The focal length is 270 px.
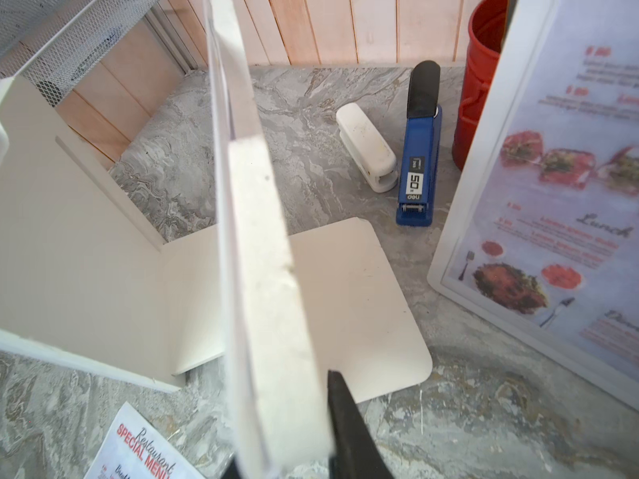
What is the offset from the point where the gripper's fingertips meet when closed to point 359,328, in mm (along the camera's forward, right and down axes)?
(142, 38, 24)

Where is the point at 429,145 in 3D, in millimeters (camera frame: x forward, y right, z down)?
(251, 100, -82)

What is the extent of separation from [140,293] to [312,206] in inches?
7.68

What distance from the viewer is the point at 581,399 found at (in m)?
0.183

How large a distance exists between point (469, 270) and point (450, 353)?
0.064 metres

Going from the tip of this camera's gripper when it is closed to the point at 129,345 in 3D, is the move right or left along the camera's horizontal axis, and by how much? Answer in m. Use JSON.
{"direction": "left", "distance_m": 0.149}

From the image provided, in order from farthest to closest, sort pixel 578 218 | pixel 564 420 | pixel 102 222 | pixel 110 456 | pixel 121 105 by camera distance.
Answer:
1. pixel 121 105
2. pixel 110 456
3. pixel 102 222
4. pixel 564 420
5. pixel 578 218

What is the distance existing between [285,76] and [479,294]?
1.398 ft

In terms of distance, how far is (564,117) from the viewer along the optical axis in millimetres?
116

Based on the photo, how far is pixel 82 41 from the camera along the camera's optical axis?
1.275 ft

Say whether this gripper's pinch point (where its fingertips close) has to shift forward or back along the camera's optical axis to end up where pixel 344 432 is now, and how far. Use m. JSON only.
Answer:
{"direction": "back", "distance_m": 0.030}

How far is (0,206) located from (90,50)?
41.3 cm

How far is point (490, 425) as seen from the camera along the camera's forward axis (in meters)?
0.190

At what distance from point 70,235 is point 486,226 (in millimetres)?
278

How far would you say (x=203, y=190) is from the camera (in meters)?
0.394

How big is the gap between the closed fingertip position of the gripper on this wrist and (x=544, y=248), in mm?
147

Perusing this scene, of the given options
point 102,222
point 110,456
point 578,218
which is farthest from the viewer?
point 110,456

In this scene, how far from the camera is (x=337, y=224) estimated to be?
28.9cm

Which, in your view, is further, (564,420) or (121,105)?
(121,105)

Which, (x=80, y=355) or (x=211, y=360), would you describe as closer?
(x=80, y=355)

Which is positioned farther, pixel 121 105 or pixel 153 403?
pixel 121 105

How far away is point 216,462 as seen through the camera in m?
0.230

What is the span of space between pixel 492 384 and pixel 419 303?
7.0 cm

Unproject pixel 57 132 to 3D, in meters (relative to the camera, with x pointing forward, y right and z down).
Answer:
(0.192, -0.198, -0.076)

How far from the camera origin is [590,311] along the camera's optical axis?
0.157m

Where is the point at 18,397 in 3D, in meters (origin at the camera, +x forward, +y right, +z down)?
(0.332, -0.393, 0.193)

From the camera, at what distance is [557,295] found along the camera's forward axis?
164mm
